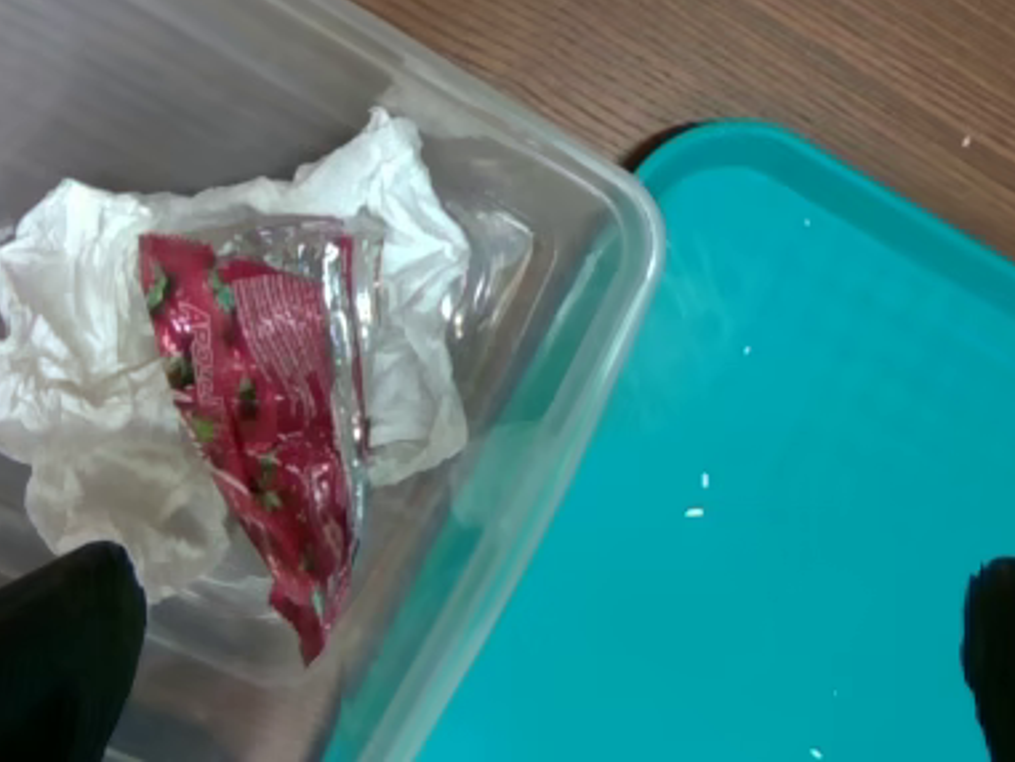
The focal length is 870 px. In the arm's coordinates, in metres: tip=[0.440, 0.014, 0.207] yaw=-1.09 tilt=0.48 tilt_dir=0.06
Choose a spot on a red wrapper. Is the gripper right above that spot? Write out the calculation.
Red wrapper: at (249, 297)
Going straight down, the gripper lands at: (437, 381)
Error right in the image ≈ -0.052 m
Error up in the image ≈ 0.026 m
Image right, in the arm's axes = (cos(yaw), sin(yaw)) = (cos(-1.09), sin(-1.09)) = (0.462, -0.887)
Image up, in the arm's axes = (-sin(yaw), cos(yaw)) = (0.887, 0.462)
Move = error right × image right + error up × image up = -0.052 × (0.462, -0.887) + 0.026 × (0.887, 0.462) = (-0.001, 0.058) m
Goal = tip + move = (0.440, 0.014) + (-0.001, 0.058) = (0.439, 0.072) m
Length of the move = √((-0.001)² + 0.058²) = 0.058 m
Lined up (within 0.02 m)? 0.058 ≥ 0.02, so no
